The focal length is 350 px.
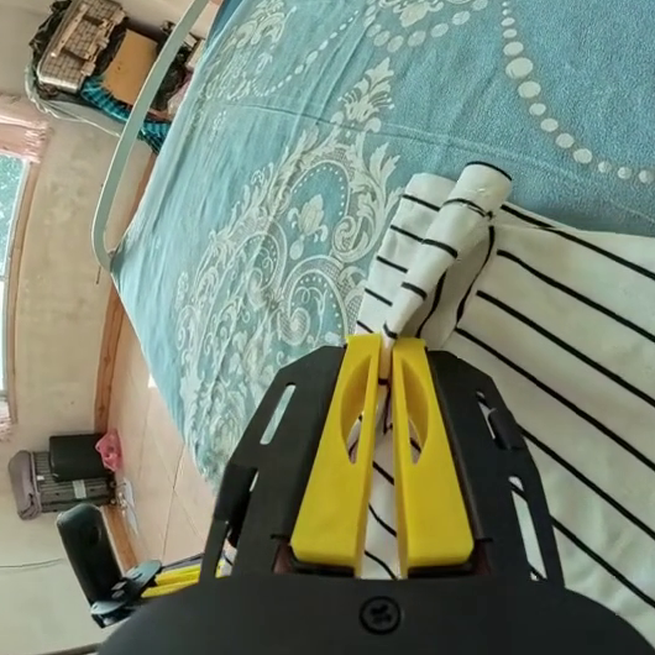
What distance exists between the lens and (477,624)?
37 millimetres

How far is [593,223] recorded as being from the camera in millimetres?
107

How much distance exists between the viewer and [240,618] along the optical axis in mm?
42

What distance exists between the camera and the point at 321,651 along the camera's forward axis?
37mm

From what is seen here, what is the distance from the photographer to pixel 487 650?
34 millimetres

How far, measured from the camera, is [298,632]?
0.040m

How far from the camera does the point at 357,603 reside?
43 millimetres
